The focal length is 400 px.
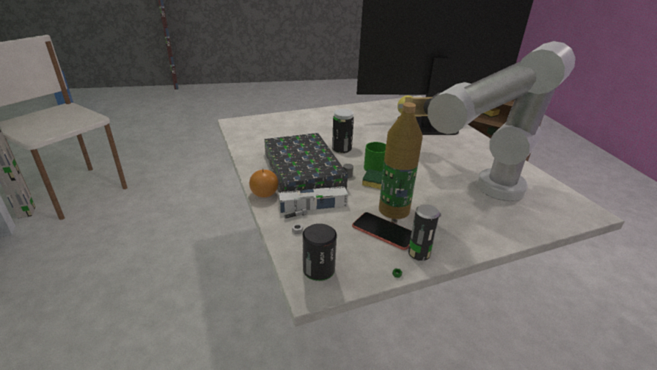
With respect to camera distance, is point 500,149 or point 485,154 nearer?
point 500,149

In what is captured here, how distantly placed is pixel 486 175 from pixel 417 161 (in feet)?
1.126

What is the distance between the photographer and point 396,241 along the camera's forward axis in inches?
39.21

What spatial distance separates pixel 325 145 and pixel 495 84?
54.4cm

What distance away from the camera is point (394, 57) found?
4.792 ft

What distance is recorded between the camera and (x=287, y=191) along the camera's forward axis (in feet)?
3.649

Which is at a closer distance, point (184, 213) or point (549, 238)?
point (549, 238)

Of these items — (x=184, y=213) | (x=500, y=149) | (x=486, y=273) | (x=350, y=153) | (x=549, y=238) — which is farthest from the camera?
(x=184, y=213)

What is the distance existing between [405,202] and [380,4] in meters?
0.726

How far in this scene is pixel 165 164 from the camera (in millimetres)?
2735

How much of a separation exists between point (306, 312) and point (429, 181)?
634 millimetres

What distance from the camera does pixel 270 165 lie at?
4.304 feet

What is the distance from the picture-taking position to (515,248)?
1001mm

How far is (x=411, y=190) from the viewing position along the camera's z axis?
1055 mm

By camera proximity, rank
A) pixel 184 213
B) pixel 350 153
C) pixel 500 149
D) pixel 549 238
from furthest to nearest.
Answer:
pixel 184 213, pixel 350 153, pixel 500 149, pixel 549 238

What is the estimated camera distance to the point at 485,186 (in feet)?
3.913

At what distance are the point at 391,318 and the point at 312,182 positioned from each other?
0.853m

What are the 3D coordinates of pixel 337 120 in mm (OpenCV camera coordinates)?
(31, -217, 1337)

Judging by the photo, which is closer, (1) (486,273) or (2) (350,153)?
(2) (350,153)

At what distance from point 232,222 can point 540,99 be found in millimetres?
1661

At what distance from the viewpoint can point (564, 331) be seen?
1.666m

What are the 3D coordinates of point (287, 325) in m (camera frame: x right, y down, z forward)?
(-0.171, 0.580, 1.650)

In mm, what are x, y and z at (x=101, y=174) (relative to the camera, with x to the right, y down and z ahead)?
(-1478, -69, 2599)
